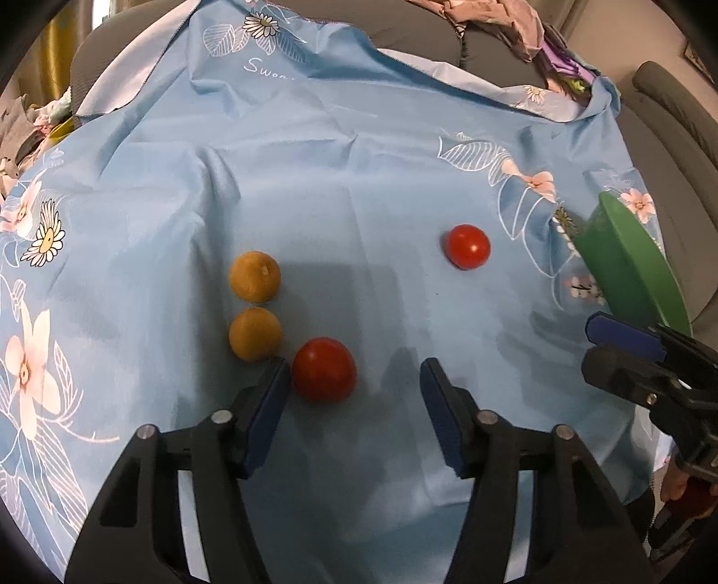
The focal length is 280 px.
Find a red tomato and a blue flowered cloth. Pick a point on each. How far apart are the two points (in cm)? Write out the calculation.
Red tomato: at (322, 368), depth ~ 10.9 cm
Blue flowered cloth: at (273, 132), depth ~ 17.5 cm
Gap across the image ~ 16.0 cm
Depth gap = 17.5 - 10.9 = 6.6 cm
Straight-line distance = sqrt(gap across the image**2 + depth gap**2) = sqrt(16.0**2 + 6.6**2) = 17.3 cm
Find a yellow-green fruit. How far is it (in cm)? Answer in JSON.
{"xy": [255, 331], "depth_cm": 11.2}
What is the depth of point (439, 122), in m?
0.308
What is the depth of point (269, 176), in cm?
17.8
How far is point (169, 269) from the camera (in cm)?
10.8
